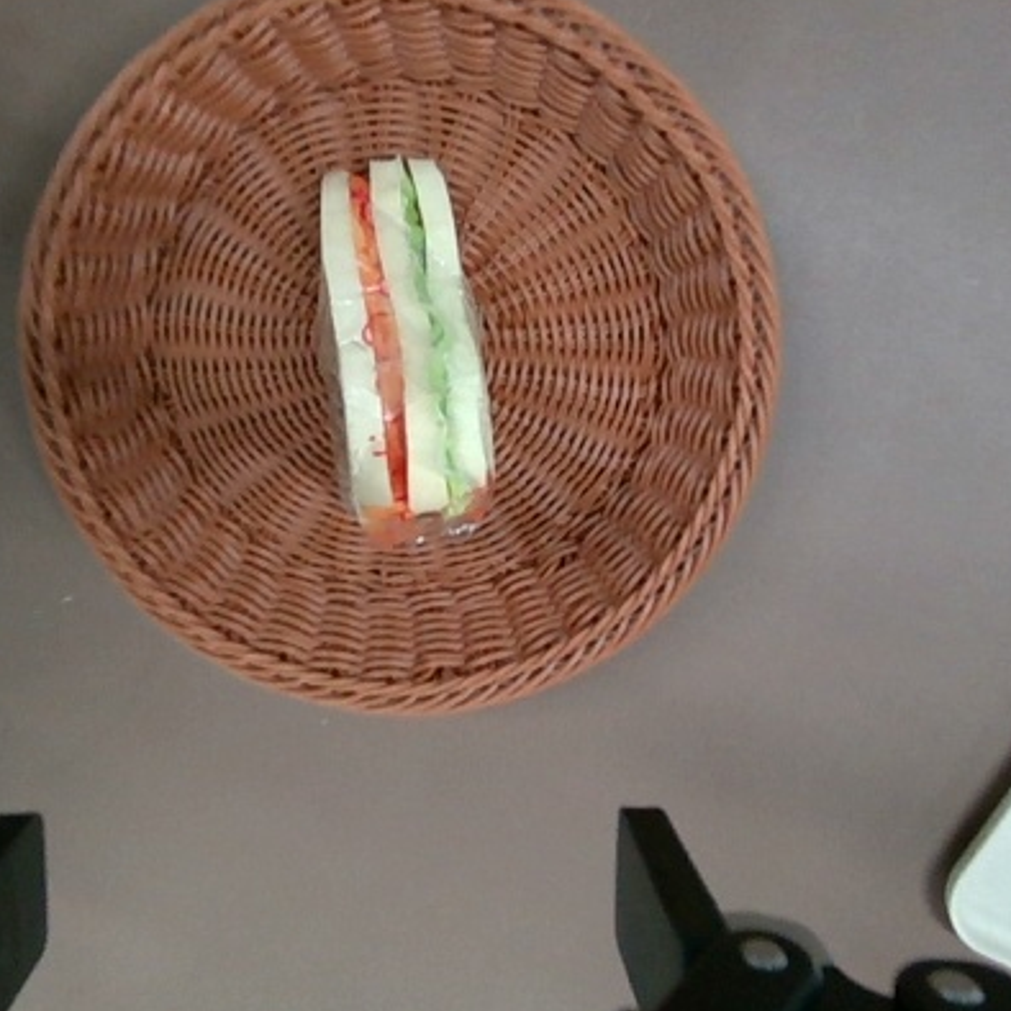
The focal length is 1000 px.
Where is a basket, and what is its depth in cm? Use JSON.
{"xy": [155, 339], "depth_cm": 42.8}
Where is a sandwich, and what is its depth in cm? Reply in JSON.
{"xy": [399, 365], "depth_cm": 33.9}
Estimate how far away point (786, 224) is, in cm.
42.2
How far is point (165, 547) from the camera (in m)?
0.42
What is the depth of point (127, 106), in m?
0.36
